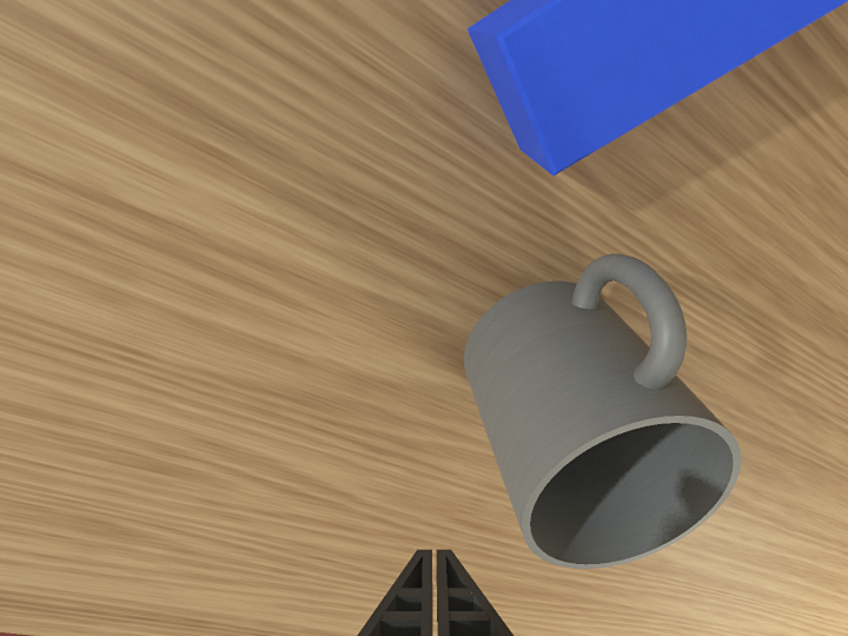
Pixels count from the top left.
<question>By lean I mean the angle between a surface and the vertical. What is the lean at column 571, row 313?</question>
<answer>~1°</answer>
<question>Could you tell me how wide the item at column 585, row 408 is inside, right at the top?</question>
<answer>~0.070 m</answer>
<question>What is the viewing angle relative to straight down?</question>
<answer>~34°</answer>
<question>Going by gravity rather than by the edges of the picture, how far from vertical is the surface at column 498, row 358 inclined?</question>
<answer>~1°</answer>
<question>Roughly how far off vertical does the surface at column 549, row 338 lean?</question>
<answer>~1°</answer>
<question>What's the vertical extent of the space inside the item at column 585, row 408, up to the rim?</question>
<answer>~0.083 m</answer>
